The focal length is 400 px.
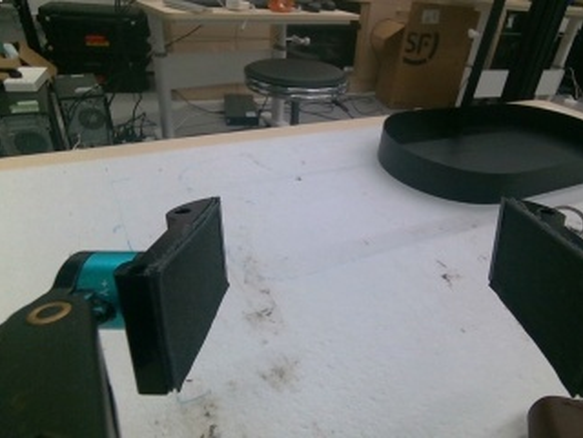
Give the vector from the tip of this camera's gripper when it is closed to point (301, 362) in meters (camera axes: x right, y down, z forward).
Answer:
(-0.014, 0.062, 0.080)

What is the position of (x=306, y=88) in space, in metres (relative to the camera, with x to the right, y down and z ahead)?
(0.045, -0.365, 1.108)

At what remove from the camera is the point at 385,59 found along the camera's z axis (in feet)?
8.871

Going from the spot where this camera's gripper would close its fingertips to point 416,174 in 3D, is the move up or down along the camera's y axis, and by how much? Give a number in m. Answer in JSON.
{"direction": "up", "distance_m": 0.047}

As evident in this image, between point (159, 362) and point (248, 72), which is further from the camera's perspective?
point (248, 72)

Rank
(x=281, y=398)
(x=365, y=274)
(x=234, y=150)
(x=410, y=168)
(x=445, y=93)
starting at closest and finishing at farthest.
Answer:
(x=281, y=398)
(x=365, y=274)
(x=410, y=168)
(x=234, y=150)
(x=445, y=93)

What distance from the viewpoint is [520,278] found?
9.2 cm

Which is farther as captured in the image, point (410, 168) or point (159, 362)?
point (410, 168)

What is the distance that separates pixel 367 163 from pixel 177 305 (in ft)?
1.088

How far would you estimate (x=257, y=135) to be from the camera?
16.86 inches

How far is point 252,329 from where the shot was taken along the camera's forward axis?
8.21 inches

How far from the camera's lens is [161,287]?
0.072 m

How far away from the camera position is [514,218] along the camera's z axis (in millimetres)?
94

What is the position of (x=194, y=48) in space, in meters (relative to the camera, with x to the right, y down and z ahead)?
(-0.451, -0.796, 1.885)

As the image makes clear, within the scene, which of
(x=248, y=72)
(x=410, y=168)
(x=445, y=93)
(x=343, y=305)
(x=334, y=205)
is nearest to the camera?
(x=343, y=305)

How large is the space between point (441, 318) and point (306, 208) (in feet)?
0.439

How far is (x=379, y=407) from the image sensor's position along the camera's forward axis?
0.173m

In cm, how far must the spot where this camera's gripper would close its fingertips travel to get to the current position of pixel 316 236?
16.7

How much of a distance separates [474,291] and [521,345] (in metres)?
0.043

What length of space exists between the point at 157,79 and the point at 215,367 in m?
1.732

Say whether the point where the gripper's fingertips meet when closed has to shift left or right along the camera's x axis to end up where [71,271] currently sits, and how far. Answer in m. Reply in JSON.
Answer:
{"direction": "left", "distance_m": 0.062}

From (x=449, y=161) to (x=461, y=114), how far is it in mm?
99

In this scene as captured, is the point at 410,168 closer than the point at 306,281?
No

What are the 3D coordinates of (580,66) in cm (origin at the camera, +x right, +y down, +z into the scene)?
(251.0, -132.6, 321.5)

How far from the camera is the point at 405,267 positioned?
0.255m

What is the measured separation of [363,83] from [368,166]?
270.1 centimetres

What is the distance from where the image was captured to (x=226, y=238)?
0.274m
